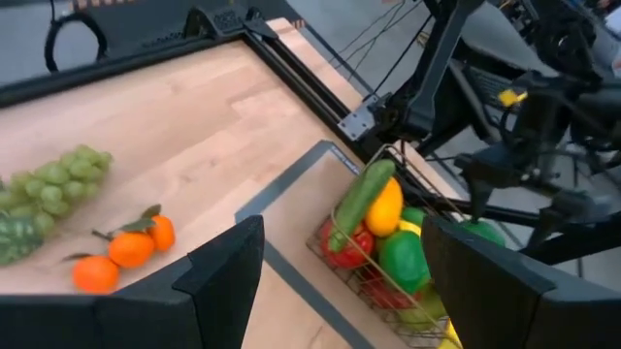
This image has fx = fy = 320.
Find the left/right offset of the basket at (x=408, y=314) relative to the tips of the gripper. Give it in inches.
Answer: right by 5.2
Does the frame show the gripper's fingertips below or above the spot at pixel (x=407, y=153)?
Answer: below
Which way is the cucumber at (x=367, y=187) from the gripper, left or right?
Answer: right
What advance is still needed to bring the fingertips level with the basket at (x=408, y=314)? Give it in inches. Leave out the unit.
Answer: 10.9
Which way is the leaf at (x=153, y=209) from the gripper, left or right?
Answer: left
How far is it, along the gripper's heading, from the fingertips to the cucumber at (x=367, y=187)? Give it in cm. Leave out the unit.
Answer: 32.4
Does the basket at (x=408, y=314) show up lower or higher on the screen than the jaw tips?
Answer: lower
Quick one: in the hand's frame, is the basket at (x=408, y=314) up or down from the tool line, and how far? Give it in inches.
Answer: down by 11.8
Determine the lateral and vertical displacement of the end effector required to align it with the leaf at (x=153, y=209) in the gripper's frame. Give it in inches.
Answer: left by 8.0 / down by 4.4
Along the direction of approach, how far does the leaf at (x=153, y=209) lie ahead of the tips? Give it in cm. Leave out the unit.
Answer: 24.5
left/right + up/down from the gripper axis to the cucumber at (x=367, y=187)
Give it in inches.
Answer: right by 2.6 / down by 4.4
